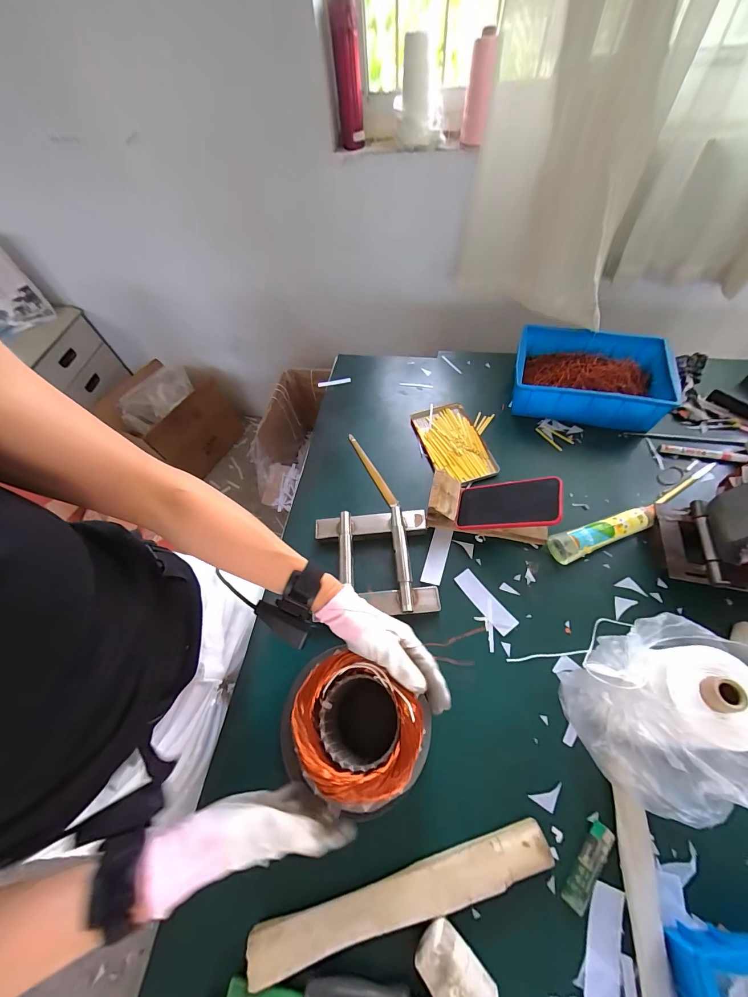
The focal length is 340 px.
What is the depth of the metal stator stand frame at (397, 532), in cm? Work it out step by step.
Opposite edges: (314, 527), (426, 527)
Physical size ≈ 18.5 cm
Apparent size = 426 - 314 = 112 px
Distance from the camera = focal length * physical size / apparent size = 340 * 18.5 / 112 = 56.2 cm
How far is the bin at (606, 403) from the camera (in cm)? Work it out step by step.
Opposite edges: (515, 371), (681, 388)
Physical size ≈ 34.9 cm
Apparent size = sqrt((681 - 515)^2 + (388 - 371)^2) = 167 px
Distance from the camera = focal length * physical size / apparent size = 340 * 34.9 / 167 = 71.1 cm
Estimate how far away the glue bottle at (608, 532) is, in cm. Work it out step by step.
Opposite edges: (549, 552), (654, 516)
Physical size ≈ 18.5 cm
Apparent size = sqrt((654 - 549)^2 + (552 - 516)^2) = 111 px
Distance from the camera = focal length * physical size / apparent size = 340 * 18.5 / 111 = 56.7 cm
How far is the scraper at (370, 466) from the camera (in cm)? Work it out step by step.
Opposite edges: (348, 435), (395, 506)
Physical size ≈ 17.2 cm
Apparent size = sqrt((395 - 348)^2 + (506 - 435)^2) = 85 px
Distance from the camera = focal length * physical size / apparent size = 340 * 17.2 / 85 = 68.8 cm
